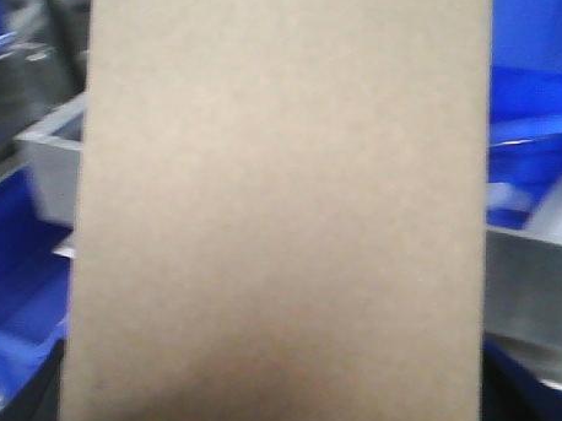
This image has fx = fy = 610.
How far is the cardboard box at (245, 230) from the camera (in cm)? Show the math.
Actual size ≈ 5.5 cm
Endpoints: (78, 226), (484, 238)
Apparent size = sqrt((484 - 78)^2 + (238 - 226)^2) = 406 px
Distance = focal length * actual size / apparent size = 610 * 5.5 / 406 = 8.3 cm
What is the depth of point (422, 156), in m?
0.08
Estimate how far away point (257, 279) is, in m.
0.08
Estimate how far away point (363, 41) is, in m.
0.08
